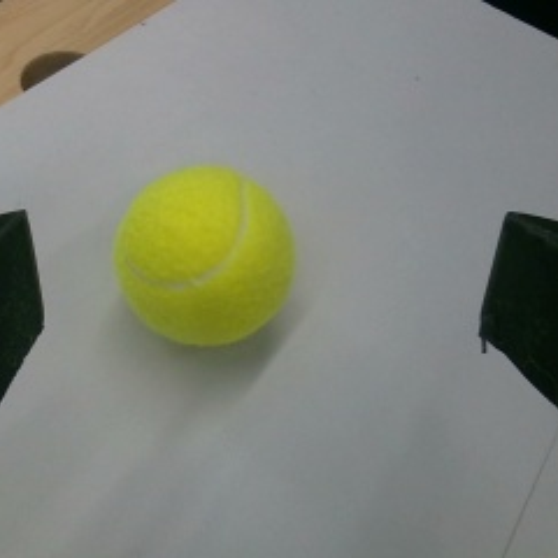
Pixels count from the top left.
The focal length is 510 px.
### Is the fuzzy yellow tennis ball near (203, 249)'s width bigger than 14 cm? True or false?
False

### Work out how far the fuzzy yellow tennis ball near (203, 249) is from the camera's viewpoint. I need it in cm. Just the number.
16.0

